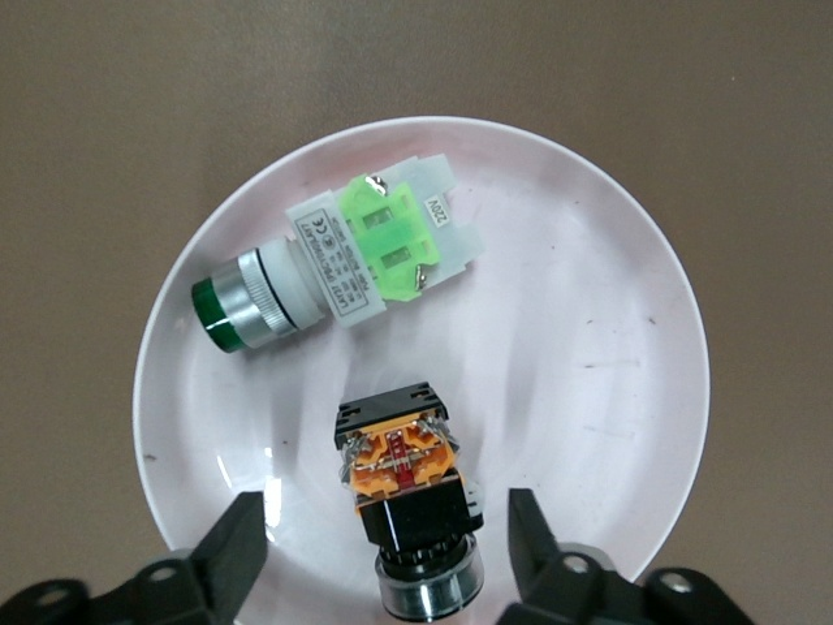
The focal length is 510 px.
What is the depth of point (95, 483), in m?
0.168
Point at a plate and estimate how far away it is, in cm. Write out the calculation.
Position in the image: (560, 350)
Edges: (137, 371), (707, 371)
Apparent size = 707 - 137 = 570 px
Physical size ~ 18.1 cm
Distance = focal length * physical size / apparent size = 510 * 18.1 / 570 = 16.2 cm
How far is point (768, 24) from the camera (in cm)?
17.6
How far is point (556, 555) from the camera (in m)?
0.116
